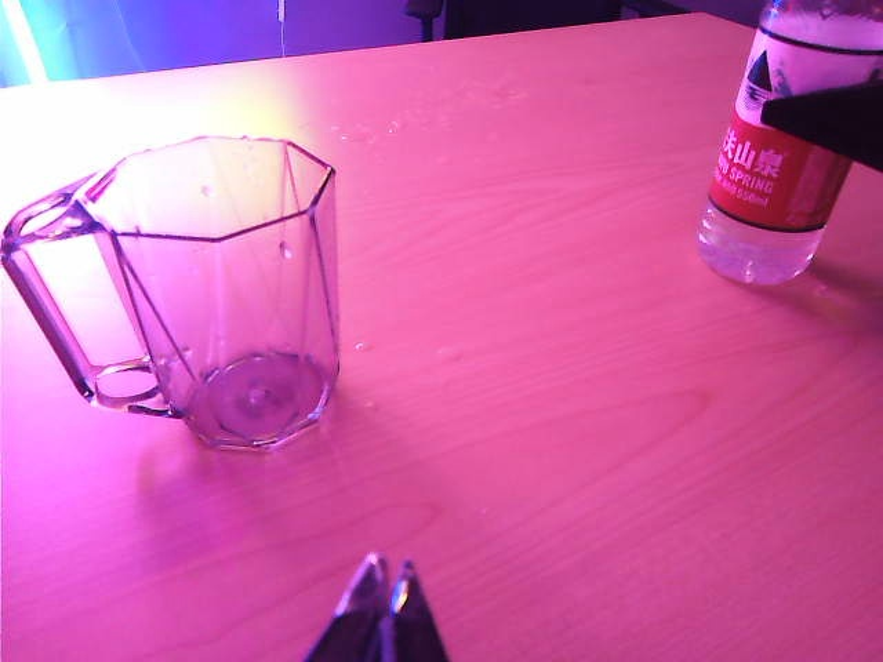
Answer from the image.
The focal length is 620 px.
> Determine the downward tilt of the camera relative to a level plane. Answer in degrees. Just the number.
39
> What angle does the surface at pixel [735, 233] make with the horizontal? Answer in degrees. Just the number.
85
